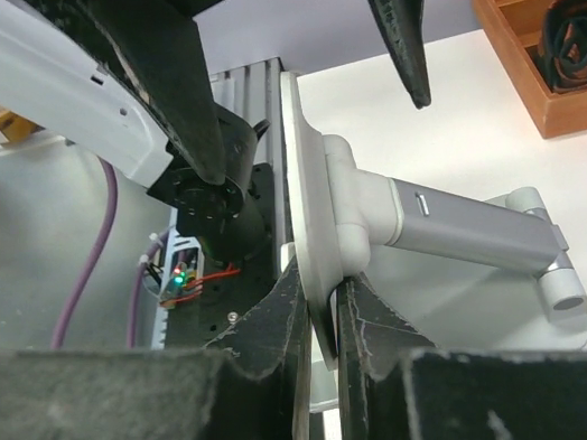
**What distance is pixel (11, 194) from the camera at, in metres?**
About 0.645 m

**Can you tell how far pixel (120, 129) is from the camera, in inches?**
About 13.3 in

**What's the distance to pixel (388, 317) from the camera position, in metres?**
About 0.093 m

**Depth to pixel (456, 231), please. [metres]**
About 0.137 m

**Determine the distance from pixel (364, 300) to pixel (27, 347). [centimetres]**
About 47.5 cm

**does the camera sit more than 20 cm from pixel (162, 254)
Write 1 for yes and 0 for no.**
1

